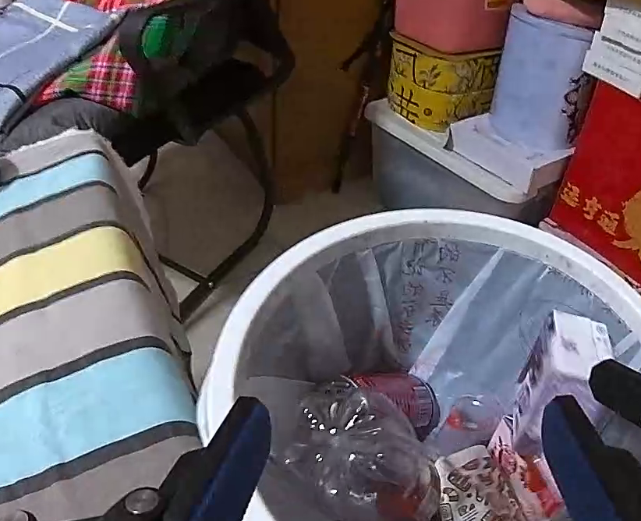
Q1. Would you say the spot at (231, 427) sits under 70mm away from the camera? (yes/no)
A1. no

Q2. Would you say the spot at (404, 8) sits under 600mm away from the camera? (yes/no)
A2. no

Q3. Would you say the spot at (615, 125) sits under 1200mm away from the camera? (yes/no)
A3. yes

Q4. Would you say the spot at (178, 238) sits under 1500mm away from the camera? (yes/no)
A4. yes

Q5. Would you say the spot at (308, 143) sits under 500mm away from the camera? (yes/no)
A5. no

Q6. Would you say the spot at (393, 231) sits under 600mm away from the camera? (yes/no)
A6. yes

